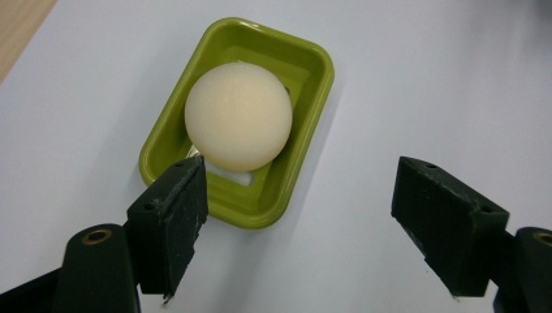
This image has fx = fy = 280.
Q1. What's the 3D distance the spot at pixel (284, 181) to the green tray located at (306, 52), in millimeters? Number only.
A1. 92

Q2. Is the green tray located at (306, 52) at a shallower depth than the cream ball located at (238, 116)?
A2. No.

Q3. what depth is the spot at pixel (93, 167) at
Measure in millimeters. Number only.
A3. 200

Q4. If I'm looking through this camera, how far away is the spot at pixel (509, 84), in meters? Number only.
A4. 0.23

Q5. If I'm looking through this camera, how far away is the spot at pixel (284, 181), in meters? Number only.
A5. 0.17

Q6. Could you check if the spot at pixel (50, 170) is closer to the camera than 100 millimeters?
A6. No.

